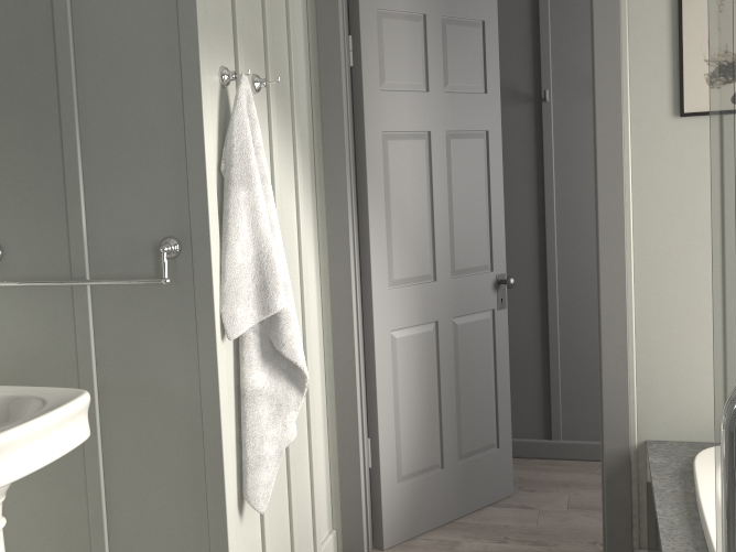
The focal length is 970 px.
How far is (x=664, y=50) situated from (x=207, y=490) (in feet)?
6.46

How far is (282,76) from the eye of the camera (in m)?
3.13

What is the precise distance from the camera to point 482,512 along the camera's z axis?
13.1ft

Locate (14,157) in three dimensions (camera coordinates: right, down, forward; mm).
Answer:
(-972, -328, 2609)

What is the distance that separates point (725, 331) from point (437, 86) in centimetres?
244

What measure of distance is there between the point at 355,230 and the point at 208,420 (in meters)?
1.14

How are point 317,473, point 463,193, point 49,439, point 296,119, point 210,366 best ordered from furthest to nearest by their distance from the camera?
1. point 463,193
2. point 317,473
3. point 296,119
4. point 210,366
5. point 49,439

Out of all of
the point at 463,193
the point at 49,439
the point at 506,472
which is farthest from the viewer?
the point at 506,472

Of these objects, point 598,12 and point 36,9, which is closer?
point 36,9

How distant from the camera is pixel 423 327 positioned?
3.74 metres

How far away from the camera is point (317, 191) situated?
3.47m

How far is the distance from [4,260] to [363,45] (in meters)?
1.48

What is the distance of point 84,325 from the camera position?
8.53 ft

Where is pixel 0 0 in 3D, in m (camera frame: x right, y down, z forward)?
(-1.00, -0.75, 2.57)

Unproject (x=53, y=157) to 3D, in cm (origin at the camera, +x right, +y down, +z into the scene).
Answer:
(-85, -32, 258)

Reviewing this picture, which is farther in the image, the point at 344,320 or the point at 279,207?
the point at 344,320

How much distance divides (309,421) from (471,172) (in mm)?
1241

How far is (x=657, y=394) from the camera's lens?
330cm

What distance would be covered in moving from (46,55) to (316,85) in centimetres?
111

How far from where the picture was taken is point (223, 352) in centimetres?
256

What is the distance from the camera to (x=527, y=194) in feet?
15.1

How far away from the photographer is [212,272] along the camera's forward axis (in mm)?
2504

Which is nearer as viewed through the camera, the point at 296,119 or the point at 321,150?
the point at 296,119
